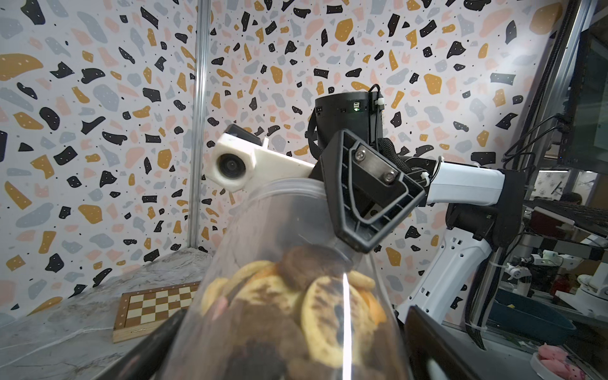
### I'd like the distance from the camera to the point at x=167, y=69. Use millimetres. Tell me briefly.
The point at x=167, y=69 sits 678 millimetres from the camera.

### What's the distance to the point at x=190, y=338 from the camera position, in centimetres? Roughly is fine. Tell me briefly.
The point at x=190, y=338 sits 7 centimetres from the camera.

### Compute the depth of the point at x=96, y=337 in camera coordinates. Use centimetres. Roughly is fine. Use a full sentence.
The z-distance from the camera to the point at x=96, y=337 is 41 centimetres.

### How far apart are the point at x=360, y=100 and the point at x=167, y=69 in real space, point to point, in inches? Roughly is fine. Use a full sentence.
The segment joining the point at x=360, y=100 and the point at x=167, y=69 has a length of 29 inches.

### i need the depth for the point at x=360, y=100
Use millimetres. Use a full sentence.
From the lens, the point at x=360, y=100 is about 205 millimetres away.

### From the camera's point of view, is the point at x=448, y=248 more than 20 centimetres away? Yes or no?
yes

